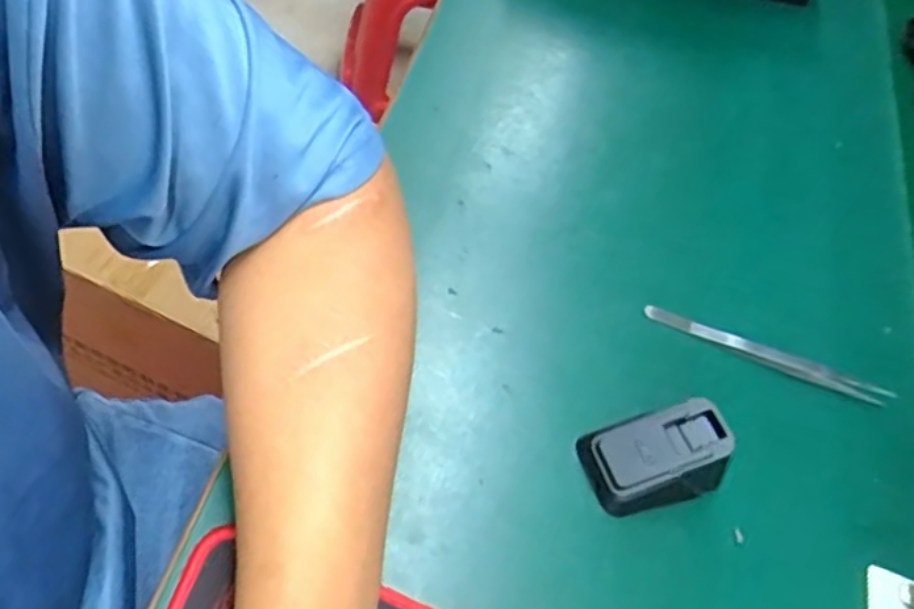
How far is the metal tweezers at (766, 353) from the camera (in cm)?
43.6
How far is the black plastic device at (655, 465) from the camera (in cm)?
38.0
